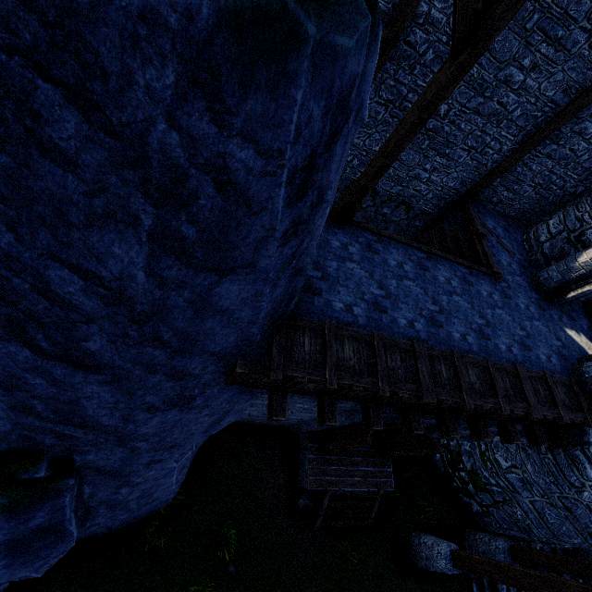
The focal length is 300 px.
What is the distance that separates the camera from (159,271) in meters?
2.81

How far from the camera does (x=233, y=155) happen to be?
2.36m

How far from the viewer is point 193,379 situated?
4289 millimetres

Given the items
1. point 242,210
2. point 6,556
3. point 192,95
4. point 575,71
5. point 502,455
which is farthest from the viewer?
point 502,455

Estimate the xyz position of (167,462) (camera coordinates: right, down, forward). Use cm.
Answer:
(-251, 327, 580)

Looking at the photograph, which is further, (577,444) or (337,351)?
(577,444)

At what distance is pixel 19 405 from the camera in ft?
11.7

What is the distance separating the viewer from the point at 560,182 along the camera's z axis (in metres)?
9.53

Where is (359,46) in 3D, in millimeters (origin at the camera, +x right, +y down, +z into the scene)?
(571, -2245, 2666)

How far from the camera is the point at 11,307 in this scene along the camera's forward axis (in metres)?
2.76

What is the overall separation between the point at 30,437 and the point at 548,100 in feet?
41.4

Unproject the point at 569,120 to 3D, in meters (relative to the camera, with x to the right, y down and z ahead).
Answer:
(7.21, -4.63, 7.81)

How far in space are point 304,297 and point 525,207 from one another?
999 cm

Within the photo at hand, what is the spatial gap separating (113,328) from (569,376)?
10.0 m

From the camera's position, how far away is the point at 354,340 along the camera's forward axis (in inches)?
209

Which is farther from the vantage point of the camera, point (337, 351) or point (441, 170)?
point (441, 170)

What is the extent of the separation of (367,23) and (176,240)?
2598 millimetres

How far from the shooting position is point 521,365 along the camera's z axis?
22.5 ft

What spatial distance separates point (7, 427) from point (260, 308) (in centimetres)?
353

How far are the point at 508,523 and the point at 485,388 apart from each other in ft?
25.8

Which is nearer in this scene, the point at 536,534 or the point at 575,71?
the point at 575,71

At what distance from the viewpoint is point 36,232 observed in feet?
7.80

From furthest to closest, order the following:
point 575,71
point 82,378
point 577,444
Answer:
point 577,444 → point 575,71 → point 82,378
